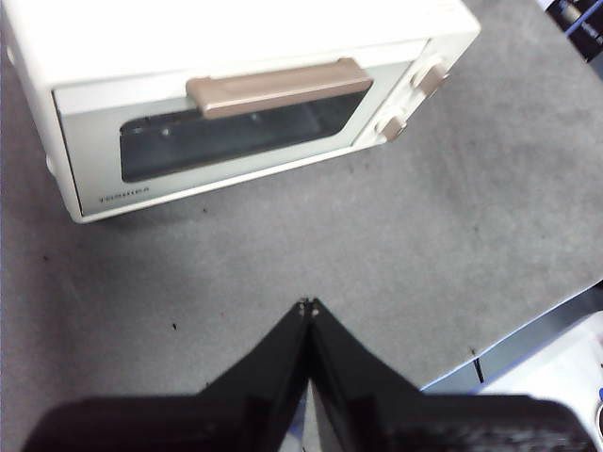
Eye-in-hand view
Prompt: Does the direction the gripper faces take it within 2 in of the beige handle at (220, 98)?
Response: no

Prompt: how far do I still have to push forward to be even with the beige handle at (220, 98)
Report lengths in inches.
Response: 6.8 in

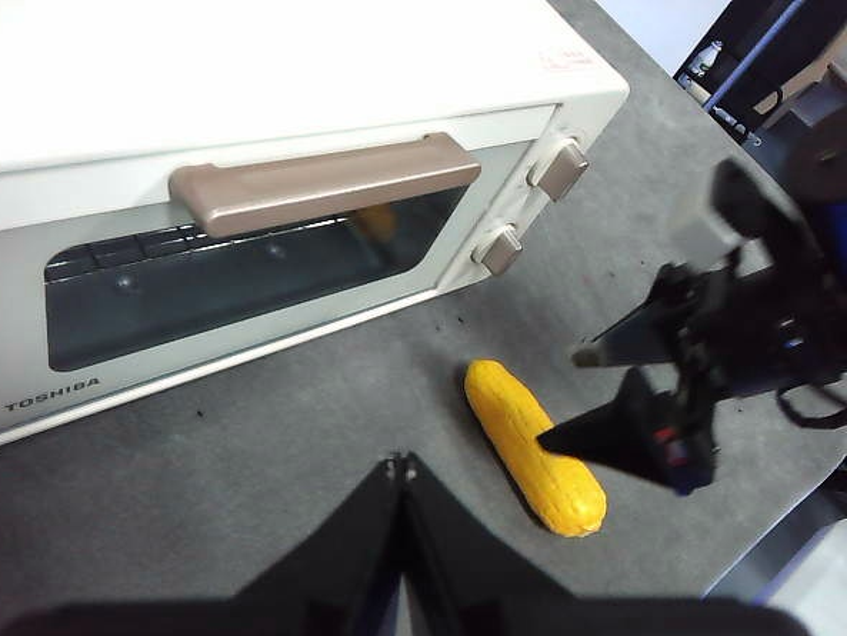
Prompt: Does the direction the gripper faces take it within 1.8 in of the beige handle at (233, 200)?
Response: no

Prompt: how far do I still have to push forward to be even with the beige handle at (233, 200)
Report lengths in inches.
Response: 4.8 in

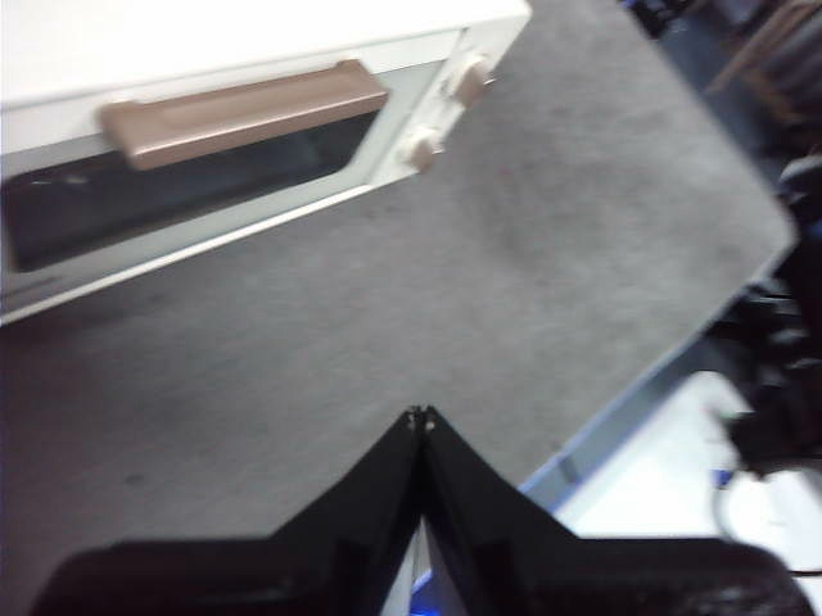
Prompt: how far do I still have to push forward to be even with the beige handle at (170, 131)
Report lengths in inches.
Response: 5.5 in

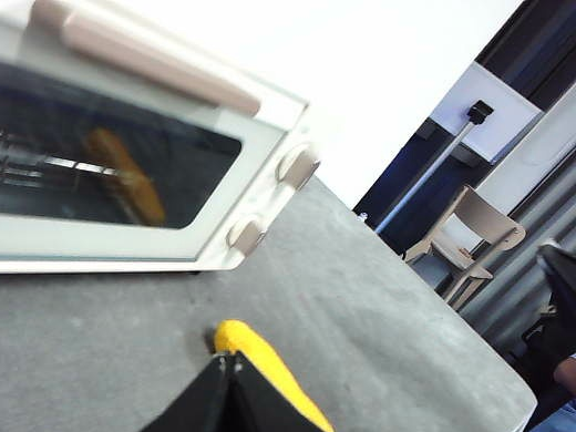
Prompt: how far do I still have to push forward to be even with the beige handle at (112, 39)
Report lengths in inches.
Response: 5.0 in

